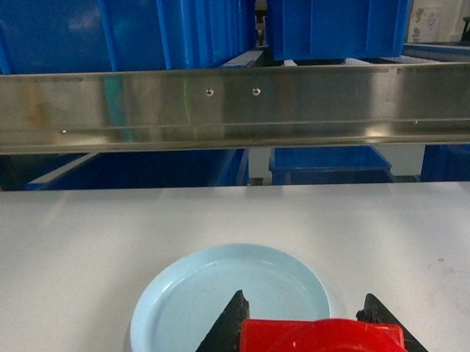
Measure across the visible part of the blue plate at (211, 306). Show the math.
Actual size ~ 18.4 cm
Opposite edges: (131, 342), (305, 265)
Size in the image = sqrt((305 - 131)**2 + (342 - 265)**2) = 190 px
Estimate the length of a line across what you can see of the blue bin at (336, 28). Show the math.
Actual size ~ 31.8 cm
Opposite edges: (267, 28), (406, 28)
Size in the image = 406 - 267 = 139 px
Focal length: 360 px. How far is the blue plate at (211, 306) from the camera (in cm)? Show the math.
Depth = focal length * actual size / size in the image = 360 * 18.4 / 190 = 34.9 cm
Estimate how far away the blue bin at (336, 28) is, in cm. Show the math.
Depth = focal length * actual size / size in the image = 360 * 31.8 / 139 = 82.4 cm
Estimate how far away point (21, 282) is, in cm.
40.3
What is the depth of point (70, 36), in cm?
41.5
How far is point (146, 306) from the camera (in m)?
0.35
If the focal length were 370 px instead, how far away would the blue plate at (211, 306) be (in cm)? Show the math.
Depth = focal length * actual size / size in the image = 370 * 18.4 / 190 = 35.8 cm
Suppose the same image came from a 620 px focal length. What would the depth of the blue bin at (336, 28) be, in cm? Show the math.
Depth = focal length * actual size / size in the image = 620 * 31.8 / 139 = 141.8 cm
